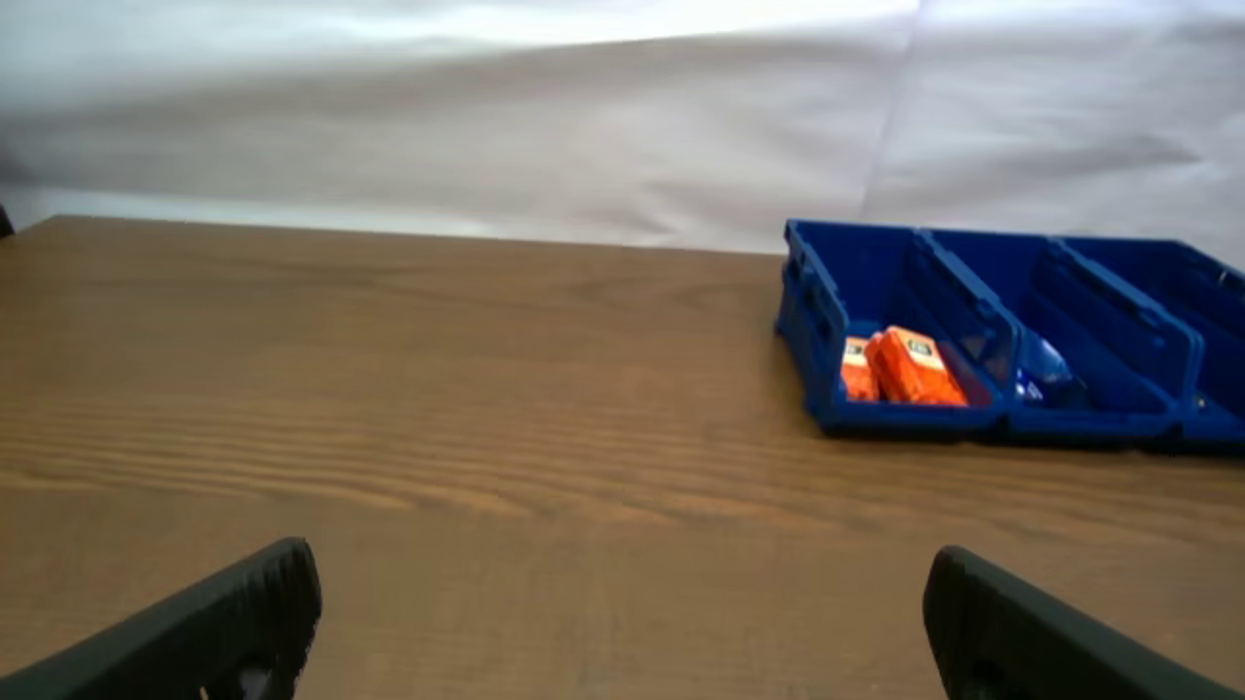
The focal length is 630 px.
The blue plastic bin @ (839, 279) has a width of 15 cm.
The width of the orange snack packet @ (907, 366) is 4 cm.
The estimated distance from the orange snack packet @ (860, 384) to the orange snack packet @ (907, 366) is 3 cm.
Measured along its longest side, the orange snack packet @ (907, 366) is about 5 cm.
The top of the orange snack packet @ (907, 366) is 5 cm above the tabletop.
